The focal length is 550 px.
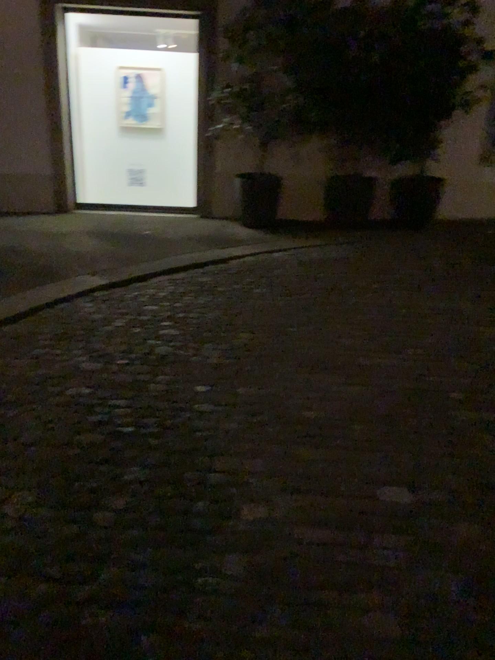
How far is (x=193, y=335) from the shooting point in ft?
11.2

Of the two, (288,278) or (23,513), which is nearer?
(23,513)

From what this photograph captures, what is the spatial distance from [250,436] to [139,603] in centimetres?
92

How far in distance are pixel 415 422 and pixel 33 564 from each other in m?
1.65

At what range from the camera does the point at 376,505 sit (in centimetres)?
196

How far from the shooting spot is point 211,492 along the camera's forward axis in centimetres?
203

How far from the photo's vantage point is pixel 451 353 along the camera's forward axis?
3156mm

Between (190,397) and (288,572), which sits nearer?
(288,572)

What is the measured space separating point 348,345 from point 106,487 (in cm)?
173

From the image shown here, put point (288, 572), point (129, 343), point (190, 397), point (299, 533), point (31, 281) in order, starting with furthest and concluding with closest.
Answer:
point (31, 281) > point (129, 343) > point (190, 397) > point (299, 533) > point (288, 572)

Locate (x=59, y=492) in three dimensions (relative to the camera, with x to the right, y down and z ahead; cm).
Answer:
(-69, 63, 203)

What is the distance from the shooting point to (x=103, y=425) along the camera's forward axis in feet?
8.02

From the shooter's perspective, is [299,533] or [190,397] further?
[190,397]

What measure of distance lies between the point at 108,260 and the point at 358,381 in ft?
9.47

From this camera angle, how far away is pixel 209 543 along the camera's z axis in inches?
70.4

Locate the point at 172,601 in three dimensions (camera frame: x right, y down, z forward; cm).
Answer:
(-21, 80, 158)

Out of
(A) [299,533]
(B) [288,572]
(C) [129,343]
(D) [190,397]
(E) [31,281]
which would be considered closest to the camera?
(B) [288,572]

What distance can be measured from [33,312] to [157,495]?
2138mm

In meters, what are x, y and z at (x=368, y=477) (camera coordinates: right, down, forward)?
(0.47, 0.59, 2.11)

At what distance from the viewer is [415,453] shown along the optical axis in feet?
7.38

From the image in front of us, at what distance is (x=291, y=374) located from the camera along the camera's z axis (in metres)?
2.92

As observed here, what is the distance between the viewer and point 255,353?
3160 millimetres

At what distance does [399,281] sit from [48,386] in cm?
292
